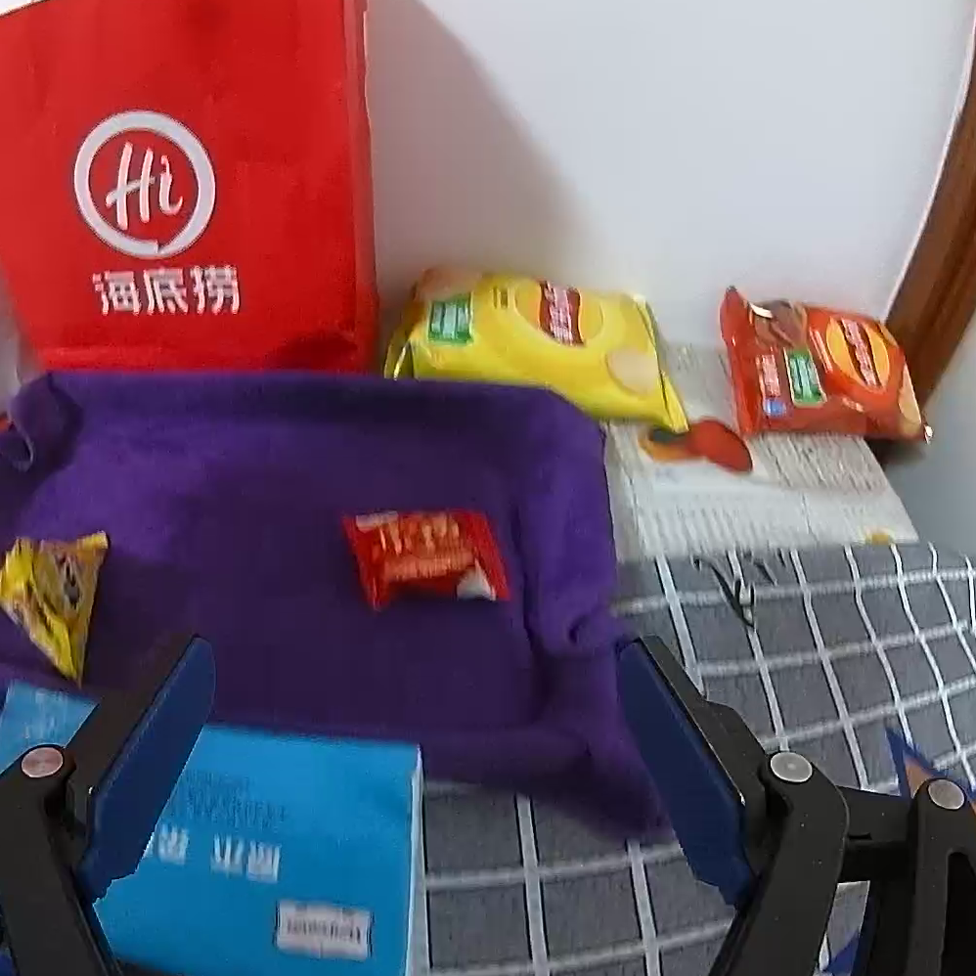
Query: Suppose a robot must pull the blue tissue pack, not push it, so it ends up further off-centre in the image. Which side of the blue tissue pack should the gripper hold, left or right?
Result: Left
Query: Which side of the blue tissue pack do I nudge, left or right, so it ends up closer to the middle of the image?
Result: Left
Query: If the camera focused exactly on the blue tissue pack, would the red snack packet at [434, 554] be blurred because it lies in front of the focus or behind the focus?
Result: Behind the focus
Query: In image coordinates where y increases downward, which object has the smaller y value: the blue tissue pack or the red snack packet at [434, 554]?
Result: The red snack packet
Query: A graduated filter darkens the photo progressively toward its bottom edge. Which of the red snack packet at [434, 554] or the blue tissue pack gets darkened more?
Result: The blue tissue pack
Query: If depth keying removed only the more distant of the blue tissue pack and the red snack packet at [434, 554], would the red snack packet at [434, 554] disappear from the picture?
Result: Yes
